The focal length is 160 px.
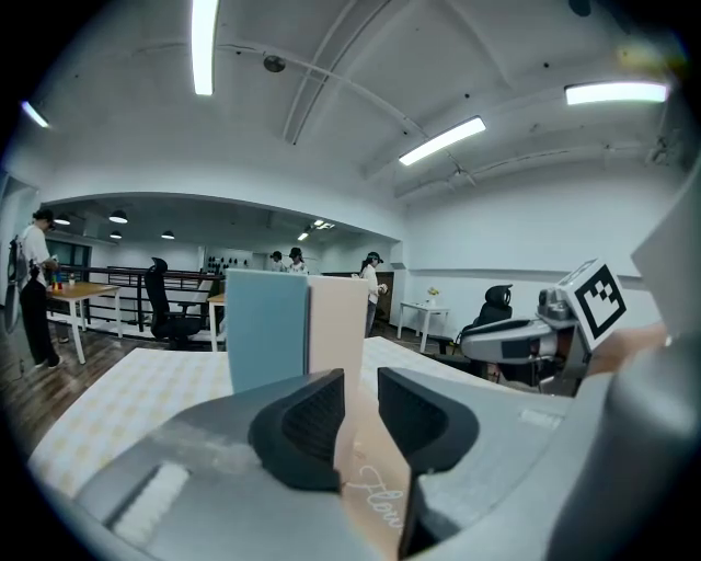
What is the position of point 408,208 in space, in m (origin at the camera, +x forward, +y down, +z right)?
(3.627, -1.837, 1.224)

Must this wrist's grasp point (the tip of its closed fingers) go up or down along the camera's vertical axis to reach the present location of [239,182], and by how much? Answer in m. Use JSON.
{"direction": "up", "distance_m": 1.581}

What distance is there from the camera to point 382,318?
13.696ft

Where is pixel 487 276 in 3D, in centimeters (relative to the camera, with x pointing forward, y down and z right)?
(228.7, -15.4, 214.4)

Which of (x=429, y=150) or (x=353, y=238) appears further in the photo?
(x=353, y=238)

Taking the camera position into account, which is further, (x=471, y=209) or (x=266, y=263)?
(x=266, y=263)

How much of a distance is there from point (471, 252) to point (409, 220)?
5.431 feet

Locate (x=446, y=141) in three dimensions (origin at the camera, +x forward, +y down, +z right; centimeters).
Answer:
(142.5, -168.6, 104.9)

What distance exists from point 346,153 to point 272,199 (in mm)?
1637

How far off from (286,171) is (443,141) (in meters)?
2.29

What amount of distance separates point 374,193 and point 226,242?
4799mm

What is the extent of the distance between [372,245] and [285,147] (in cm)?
332.4

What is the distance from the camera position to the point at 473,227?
2407mm

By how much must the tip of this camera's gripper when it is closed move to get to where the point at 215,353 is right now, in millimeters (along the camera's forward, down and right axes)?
(389, 207, -552)

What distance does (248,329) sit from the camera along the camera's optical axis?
3.96 inches

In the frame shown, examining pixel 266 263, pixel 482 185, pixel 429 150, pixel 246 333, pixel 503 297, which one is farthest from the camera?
pixel 266 263

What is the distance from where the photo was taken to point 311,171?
2.46m

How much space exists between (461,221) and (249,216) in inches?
235.45

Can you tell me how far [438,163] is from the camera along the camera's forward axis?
2382mm

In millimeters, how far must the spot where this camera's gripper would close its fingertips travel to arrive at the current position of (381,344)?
778

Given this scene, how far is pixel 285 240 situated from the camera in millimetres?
5450

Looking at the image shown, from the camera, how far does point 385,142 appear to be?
7.320ft

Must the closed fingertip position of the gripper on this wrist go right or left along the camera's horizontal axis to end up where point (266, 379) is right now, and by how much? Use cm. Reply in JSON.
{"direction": "left", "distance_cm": 7.6}

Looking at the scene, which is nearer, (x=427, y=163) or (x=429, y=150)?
(x=429, y=150)

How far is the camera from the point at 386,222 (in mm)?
3342

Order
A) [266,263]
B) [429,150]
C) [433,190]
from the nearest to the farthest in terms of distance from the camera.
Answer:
[429,150], [433,190], [266,263]

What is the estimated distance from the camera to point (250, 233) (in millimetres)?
4836
